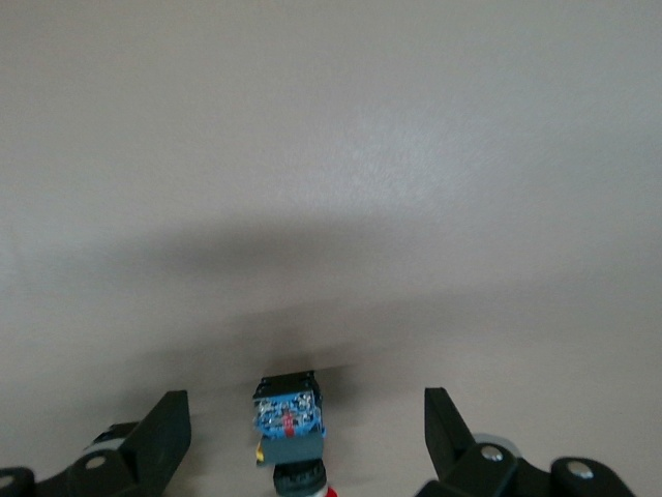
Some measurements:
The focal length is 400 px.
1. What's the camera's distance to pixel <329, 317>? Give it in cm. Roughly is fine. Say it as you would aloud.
twenty-four centimetres
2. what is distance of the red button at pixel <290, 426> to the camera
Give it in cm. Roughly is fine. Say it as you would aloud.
twenty-one centimetres
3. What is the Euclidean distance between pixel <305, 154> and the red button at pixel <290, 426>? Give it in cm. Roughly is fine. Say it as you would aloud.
fifteen centimetres
